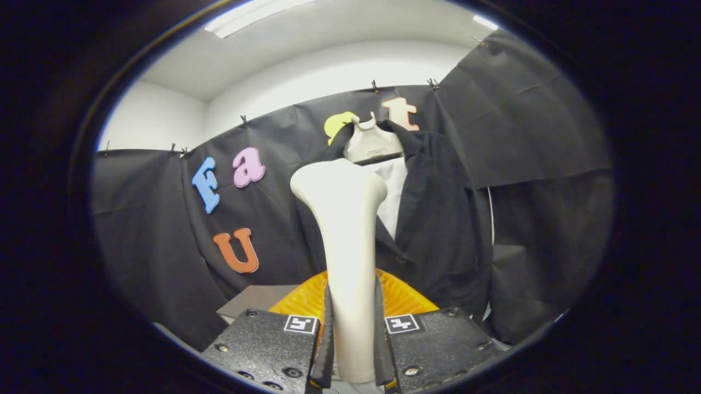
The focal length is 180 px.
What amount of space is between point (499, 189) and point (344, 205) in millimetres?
993

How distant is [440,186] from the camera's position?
1.157 feet

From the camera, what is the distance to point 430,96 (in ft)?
2.986

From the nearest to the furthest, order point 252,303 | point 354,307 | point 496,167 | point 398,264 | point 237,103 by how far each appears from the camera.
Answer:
point 354,307 < point 398,264 < point 252,303 < point 496,167 < point 237,103

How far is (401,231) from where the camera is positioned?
33.6 cm

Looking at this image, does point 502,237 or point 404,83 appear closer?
point 502,237

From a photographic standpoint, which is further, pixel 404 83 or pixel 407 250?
pixel 404 83

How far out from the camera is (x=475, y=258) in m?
0.318

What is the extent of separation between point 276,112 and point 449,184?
936 millimetres

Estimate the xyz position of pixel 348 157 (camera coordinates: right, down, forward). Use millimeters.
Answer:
(-16, -105, 378)

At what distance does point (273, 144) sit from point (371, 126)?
2.079 ft

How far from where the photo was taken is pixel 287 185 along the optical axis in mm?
793

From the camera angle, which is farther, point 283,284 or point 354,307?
point 283,284

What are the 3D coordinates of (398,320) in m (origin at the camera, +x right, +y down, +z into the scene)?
(0.020, 0.066, 0.061)

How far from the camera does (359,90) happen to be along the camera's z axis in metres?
0.848

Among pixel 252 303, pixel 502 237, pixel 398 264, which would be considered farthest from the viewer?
pixel 502 237

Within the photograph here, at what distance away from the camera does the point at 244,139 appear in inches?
30.70

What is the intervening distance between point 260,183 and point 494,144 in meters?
1.166

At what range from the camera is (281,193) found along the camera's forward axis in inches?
31.13

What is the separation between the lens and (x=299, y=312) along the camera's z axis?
75mm

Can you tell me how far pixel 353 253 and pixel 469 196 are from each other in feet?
1.140

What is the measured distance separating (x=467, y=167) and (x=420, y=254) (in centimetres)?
80.0

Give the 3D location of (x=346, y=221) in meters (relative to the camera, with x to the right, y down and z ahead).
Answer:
(-0.006, 0.018, 0.123)
